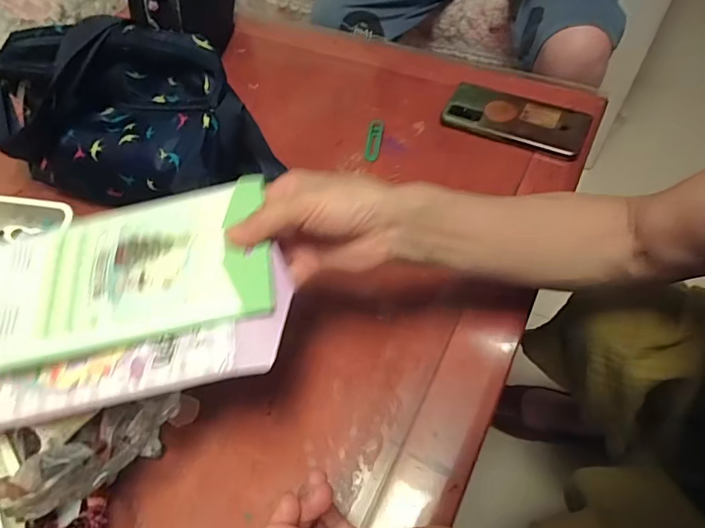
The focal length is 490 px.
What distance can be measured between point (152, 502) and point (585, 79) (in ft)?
2.426

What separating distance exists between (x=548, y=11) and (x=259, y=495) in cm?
78.7

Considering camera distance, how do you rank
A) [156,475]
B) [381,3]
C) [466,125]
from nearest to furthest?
1. [156,475]
2. [466,125]
3. [381,3]

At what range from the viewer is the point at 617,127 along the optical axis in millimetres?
1167

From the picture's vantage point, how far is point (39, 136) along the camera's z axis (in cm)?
51.1

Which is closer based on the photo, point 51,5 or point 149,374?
point 149,374

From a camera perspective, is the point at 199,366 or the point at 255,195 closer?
the point at 199,366

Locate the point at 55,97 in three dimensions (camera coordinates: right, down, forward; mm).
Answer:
(-295, -166, 490)

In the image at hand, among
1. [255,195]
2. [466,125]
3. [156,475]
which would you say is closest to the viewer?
[255,195]

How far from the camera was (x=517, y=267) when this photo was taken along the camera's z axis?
36.7cm

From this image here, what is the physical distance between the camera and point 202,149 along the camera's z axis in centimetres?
47.8

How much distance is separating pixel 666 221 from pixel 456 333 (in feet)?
0.588

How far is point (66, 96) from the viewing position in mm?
492

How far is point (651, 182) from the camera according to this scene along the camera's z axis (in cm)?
124.7

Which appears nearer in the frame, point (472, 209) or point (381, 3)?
point (472, 209)

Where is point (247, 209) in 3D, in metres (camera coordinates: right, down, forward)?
(-0.071, -0.037, 0.335)

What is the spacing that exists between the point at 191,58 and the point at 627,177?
1.157 metres

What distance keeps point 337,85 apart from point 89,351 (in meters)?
0.473

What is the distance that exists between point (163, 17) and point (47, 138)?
0.204m

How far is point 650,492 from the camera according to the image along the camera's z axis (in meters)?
0.467

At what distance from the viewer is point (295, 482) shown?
15.07 inches

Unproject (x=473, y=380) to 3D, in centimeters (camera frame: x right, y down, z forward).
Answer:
(10.1, 9.7, 41.2)

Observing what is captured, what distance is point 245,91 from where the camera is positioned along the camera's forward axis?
66.7cm
